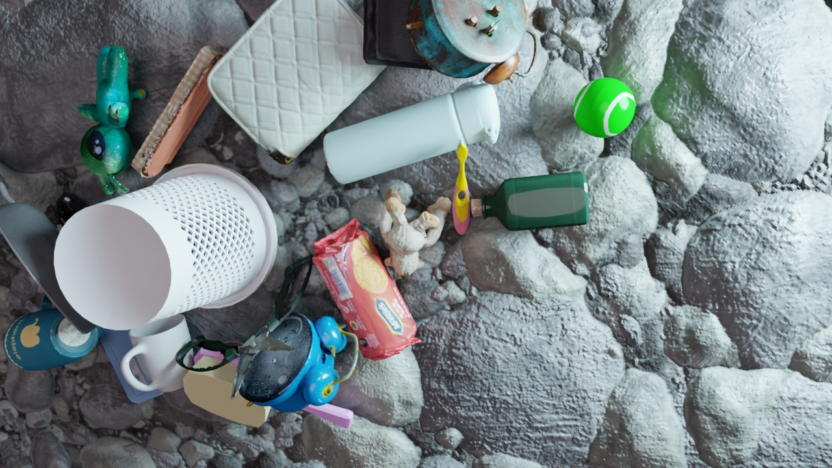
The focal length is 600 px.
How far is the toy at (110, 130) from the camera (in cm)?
76.4
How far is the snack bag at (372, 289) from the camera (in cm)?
74.3
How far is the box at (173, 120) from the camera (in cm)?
74.4
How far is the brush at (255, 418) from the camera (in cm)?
78.8
